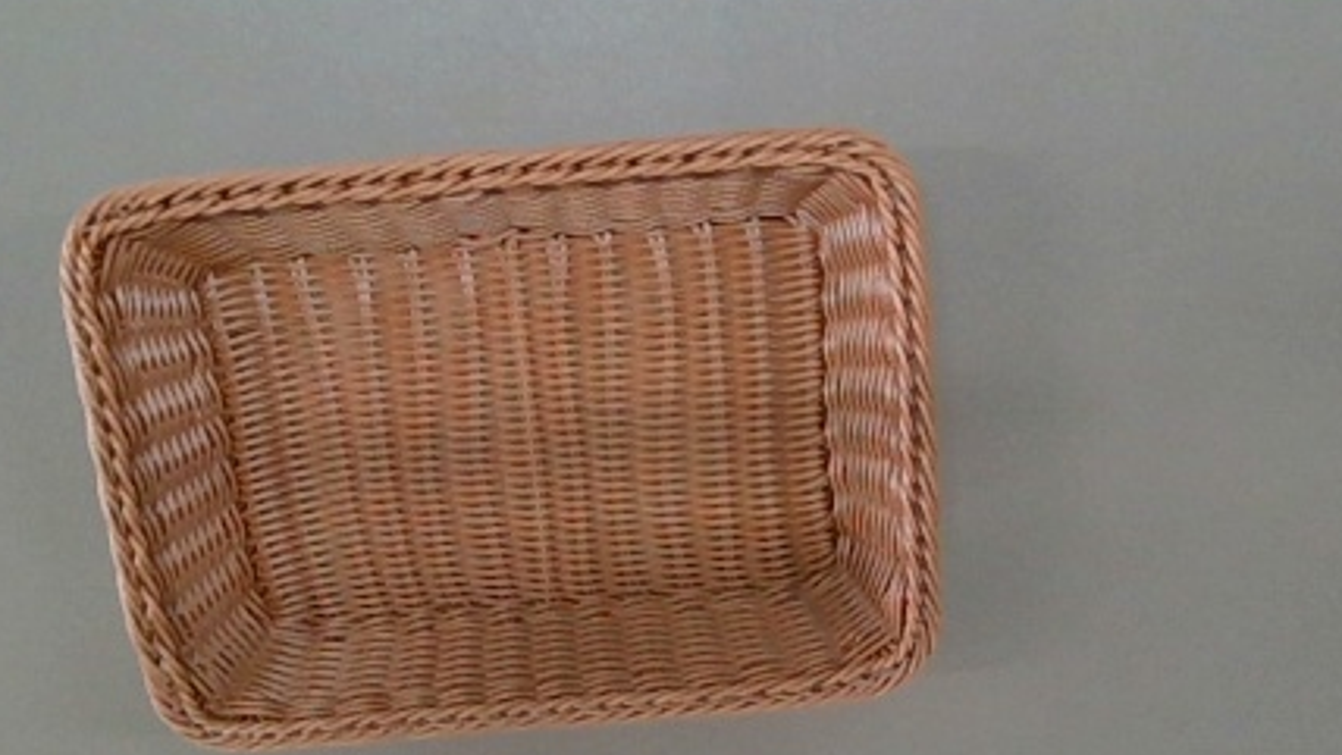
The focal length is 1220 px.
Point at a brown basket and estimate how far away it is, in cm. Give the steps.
Position in the image: (490, 170)
Edges: (97, 472), (928, 407)
Apparent span = √((928 − 97)² + (472 − 407)²) = 834 px
Physical span ≈ 34.4 cm
Depth = focal length × physical span / apparent span = 1220 × 34.4 / 834 = 50.3 cm
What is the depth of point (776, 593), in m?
0.574
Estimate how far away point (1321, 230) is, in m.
0.548
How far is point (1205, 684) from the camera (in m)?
0.597
